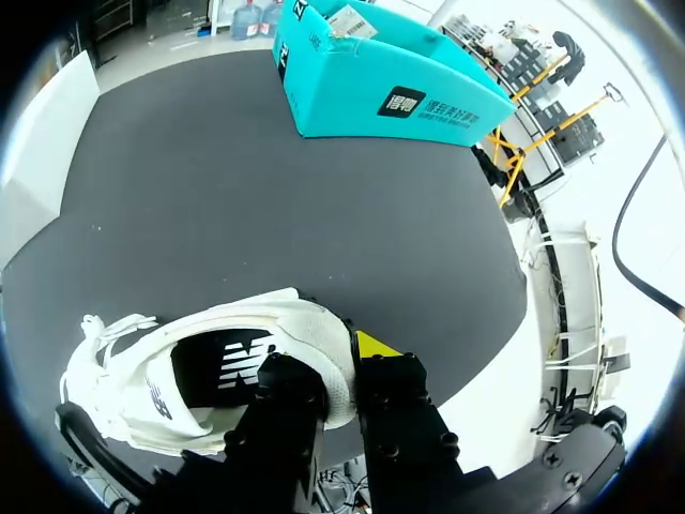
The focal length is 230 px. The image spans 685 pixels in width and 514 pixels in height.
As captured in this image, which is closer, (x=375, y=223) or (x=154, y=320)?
(x=154, y=320)

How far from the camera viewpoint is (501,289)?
33.9 cm

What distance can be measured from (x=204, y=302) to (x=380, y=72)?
305 mm

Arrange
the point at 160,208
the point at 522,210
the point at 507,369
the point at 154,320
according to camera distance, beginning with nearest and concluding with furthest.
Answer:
1. the point at 154,320
2. the point at 160,208
3. the point at 507,369
4. the point at 522,210

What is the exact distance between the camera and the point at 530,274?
5.570ft

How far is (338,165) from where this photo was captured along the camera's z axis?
28.2 centimetres

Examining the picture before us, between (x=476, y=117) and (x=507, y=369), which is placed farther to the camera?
(x=507, y=369)

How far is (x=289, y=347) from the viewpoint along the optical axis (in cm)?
8.0

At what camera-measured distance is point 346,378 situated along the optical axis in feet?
0.25

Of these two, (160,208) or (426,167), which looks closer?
(160,208)

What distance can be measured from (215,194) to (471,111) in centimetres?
40.6

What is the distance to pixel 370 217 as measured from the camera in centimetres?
27.6

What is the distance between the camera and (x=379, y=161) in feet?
1.01

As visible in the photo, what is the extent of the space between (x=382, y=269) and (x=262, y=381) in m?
0.21

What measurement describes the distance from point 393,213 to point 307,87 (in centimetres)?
19.4

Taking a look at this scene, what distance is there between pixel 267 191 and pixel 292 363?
0.21 meters

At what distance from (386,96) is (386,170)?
0.11 metres

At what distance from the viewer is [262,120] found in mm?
263

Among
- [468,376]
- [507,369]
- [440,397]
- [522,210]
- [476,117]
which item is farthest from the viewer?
[522,210]

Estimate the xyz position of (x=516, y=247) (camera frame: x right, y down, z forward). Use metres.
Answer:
(1.622, -0.045, 1.681)

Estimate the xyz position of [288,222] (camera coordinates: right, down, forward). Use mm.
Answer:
(-60, -33, 240)

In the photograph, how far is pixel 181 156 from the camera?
212mm

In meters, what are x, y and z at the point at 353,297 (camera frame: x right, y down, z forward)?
(0.011, 0.048, 0.243)
